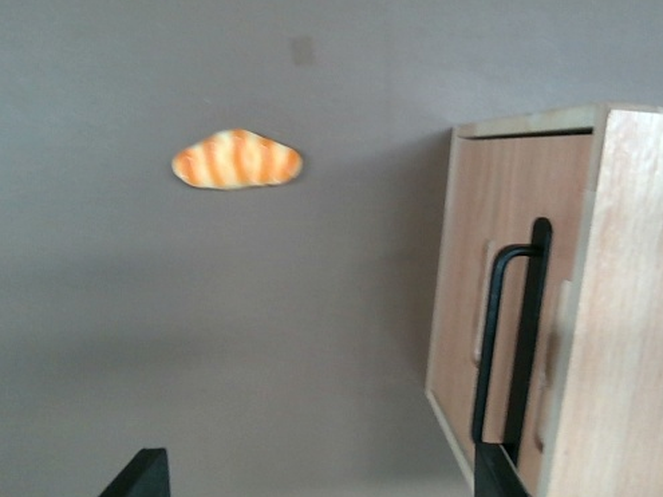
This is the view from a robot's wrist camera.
**Question:** Distance of the black bar handle from the lens, in inches? Round it. Just the number.
**Answer:** 15

**Question:** Depth ordering question: point 655,170 in front of point 480,137 relative to the camera? Write 1 for yes and 0 for no.
**Answer:** 1

**Question:** How far into the scene is point 383,194, counting from the camera, in inches? Round it. Just the number.
**Answer:** 24

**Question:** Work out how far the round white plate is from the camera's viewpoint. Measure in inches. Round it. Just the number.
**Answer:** Round white plate not visible.

